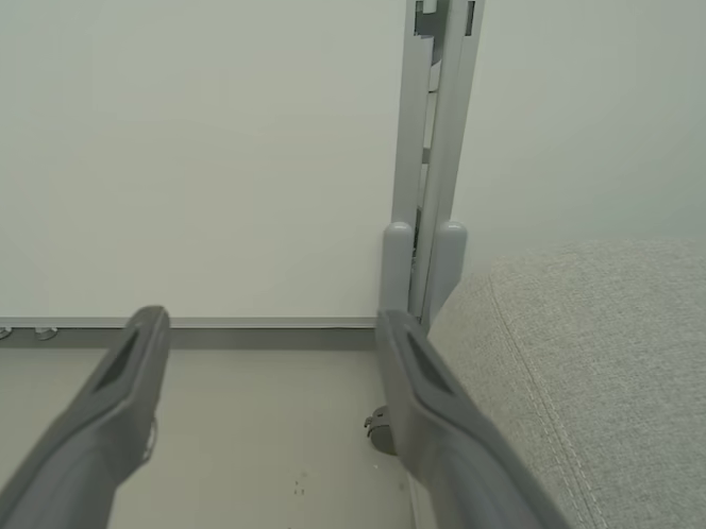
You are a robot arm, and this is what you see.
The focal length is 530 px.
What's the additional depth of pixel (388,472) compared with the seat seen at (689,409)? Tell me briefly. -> Around 36.5 centimetres deeper.
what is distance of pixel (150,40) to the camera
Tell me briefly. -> Roughly 58.7 centimetres from the viewpoint.
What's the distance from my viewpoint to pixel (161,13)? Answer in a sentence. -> Its depth is about 57.4 centimetres.
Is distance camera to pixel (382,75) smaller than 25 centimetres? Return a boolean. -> false
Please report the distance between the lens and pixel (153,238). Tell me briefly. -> Maybe 71.2 centimetres.
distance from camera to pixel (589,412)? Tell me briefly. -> 30.5 centimetres or so.
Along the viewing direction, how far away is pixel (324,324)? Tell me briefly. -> 80.7 centimetres, roughly.
